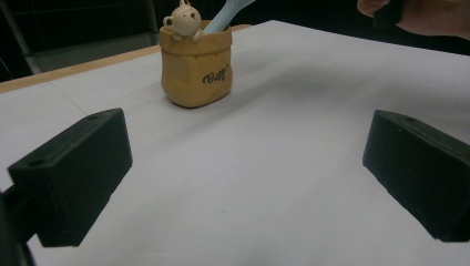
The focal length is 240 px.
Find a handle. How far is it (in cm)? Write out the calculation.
Position in the image: (387, 16)
Edges: (374, 14), (400, 14)
Apparent span = 400 - 374 = 26 px
Physical span ≈ 2.5 cm
Distance from the camera = focal length × physical span / apparent span = 240 × 2.5 / 26 = 23.1 cm
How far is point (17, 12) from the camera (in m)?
1.185
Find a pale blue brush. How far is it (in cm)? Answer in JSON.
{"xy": [228, 13], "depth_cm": 25.8}
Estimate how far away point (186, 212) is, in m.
0.161
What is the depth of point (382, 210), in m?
0.164
